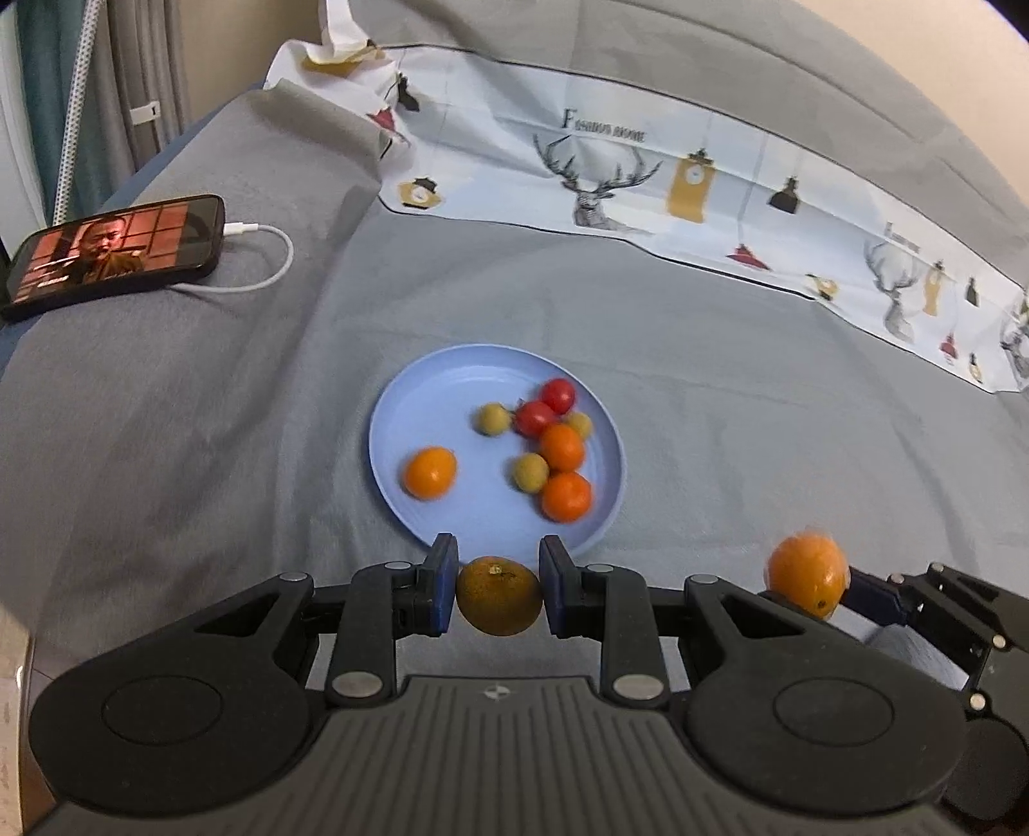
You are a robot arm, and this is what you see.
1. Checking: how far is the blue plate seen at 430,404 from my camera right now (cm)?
around 37.1cm
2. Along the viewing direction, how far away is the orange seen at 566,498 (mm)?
around 330mm
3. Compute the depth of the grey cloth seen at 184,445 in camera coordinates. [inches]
around 8.1in
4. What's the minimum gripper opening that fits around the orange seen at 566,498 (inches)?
around 1.4in
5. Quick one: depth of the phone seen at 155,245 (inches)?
around 8.1in
